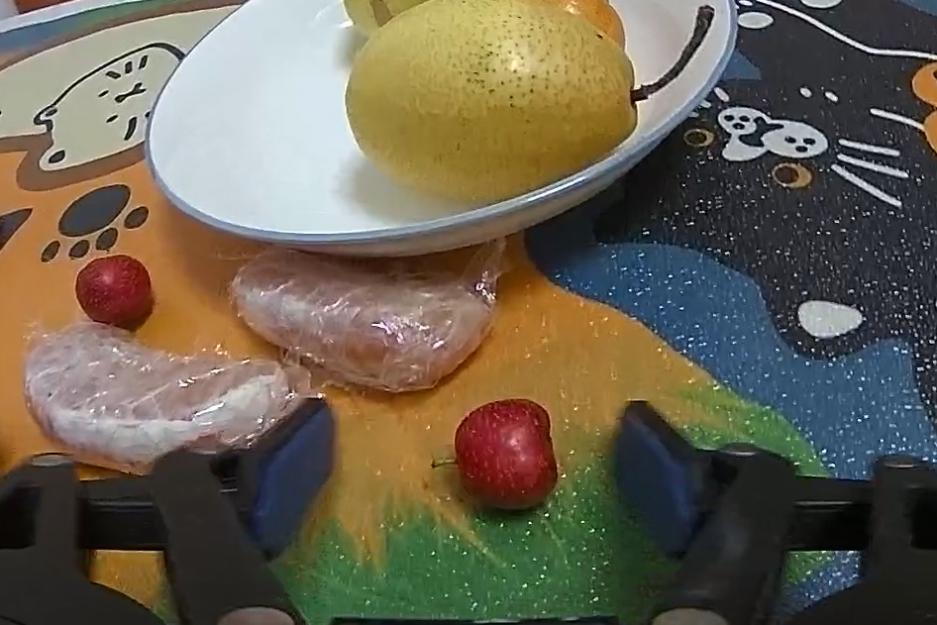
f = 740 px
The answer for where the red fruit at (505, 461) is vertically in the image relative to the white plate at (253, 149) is down.
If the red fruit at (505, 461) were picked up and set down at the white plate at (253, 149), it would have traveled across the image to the left.
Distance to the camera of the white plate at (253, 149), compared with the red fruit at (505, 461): farther.
